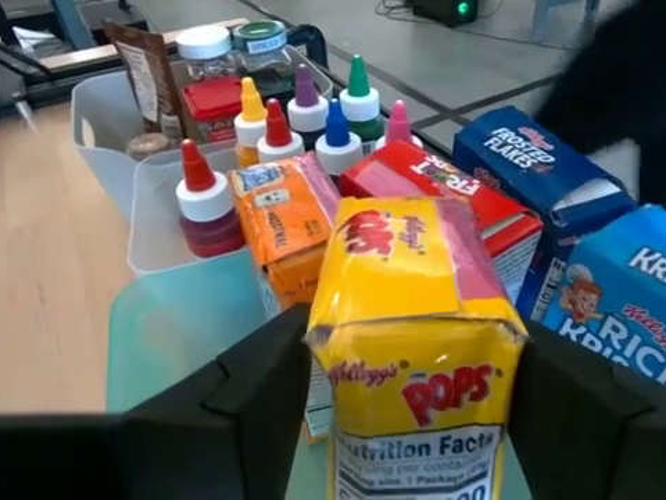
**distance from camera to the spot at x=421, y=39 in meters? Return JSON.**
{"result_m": 3.06}

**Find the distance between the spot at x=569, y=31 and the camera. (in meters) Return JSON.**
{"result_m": 3.00}

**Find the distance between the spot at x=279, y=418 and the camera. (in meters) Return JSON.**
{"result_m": 0.08}

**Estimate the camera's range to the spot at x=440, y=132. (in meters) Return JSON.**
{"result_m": 2.11}

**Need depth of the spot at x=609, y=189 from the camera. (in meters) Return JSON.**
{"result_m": 0.16}

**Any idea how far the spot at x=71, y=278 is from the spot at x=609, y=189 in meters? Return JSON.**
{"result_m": 0.35}

